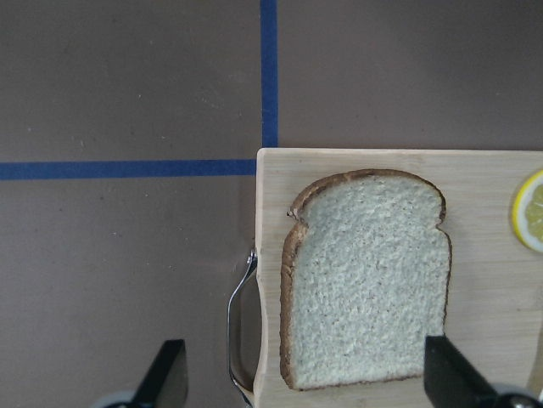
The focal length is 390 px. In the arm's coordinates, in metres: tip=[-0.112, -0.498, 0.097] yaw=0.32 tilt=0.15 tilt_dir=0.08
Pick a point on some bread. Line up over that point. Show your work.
Bread: at (366, 265)
Going straight down, the gripper lands at: (273, 282)
Offset right in the image ≈ 0.056 m
Offset up in the image ≈ 0.011 m
Image right, in the arm's axes = (cos(yaw), sin(yaw)) = (cos(0.32), sin(0.32)) = (0.949, 0.315)
Image up, in the arm's axes = (-sin(yaw), cos(yaw)) = (-0.315, 0.949)
Move = offset right × image right + offset up × image up = 0.056 × (0.949, 0.315) + 0.011 × (-0.315, 0.949) = (0.050, 0.028) m
Target = tip + move = (-0.112, -0.498) + (0.050, 0.028) = (-0.062, -0.470) m
Length of the move = √(0.050² + 0.028²) = 0.057 m
Lined up before moving (within 0.02 m)? 0.057 ≥ 0.02, so no
